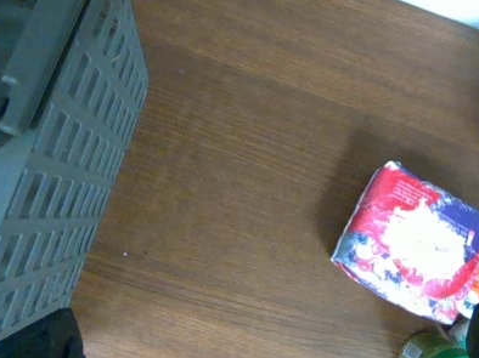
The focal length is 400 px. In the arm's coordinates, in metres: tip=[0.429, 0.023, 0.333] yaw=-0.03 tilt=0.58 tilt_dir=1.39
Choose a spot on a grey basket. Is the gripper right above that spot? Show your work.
Grey basket: at (17, 66)
Going straight down, the gripper lands at: (245, 255)
Error right in the picture ≈ -0.105 m
Error up in the picture ≈ 0.093 m
Picture right, in the arm's axes = (cos(yaw), sin(yaw)) = (cos(-0.03), sin(-0.03)) = (1.000, -0.030)
Picture up, in the arm's axes = (-sin(yaw), cos(yaw)) = (0.030, 1.000)
Move = error right * picture right + error up * picture up = -0.105 * (1.000, -0.030) + 0.093 * (0.030, 1.000) = (-0.102, 0.096) m
Target = tip + move = (0.429, 0.023) + (-0.102, 0.096) = (0.327, 0.119) m
Length of the move = sqrt((-0.102)^2 + 0.096^2) = 0.140 m
Lined up (within 0.02 m)? 0.140 >= 0.02, so no
